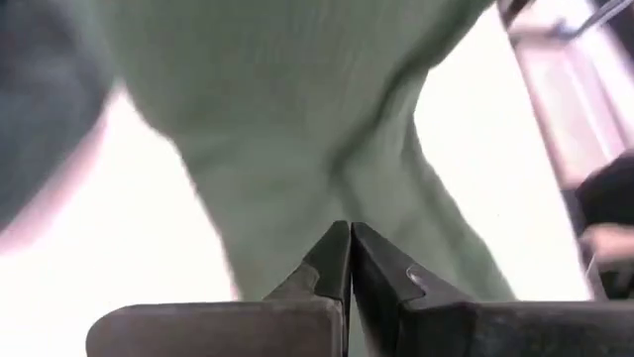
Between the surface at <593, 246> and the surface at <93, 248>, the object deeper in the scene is the surface at <593, 246>.
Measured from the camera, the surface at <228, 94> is 221 mm away.
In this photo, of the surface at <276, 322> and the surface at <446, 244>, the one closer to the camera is the surface at <276, 322>.
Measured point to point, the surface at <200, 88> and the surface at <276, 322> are 209 mm apart.
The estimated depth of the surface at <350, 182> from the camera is 231 mm.
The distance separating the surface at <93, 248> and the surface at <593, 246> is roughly 356 mm.
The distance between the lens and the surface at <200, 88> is 214 mm.
